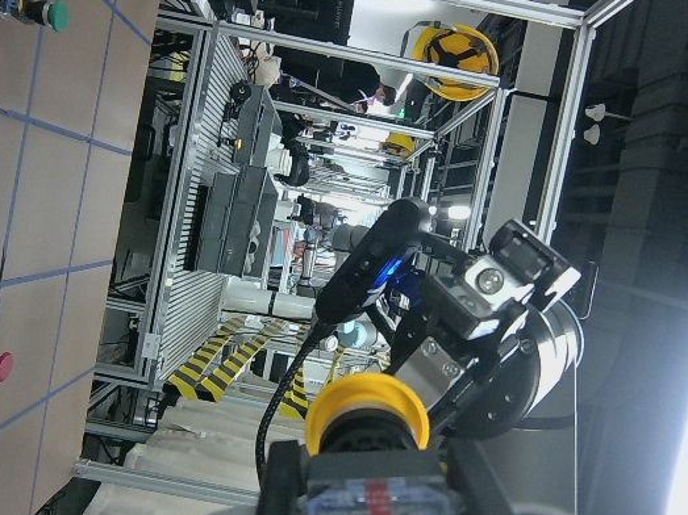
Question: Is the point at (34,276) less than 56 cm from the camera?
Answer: No

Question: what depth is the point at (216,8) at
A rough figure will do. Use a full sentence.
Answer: Along the camera's viewing axis, the point at (216,8) is 201 cm out.

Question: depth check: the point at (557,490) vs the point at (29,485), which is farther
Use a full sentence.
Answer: Comparing the point at (29,485) and the point at (557,490), the more distant object is the point at (29,485).

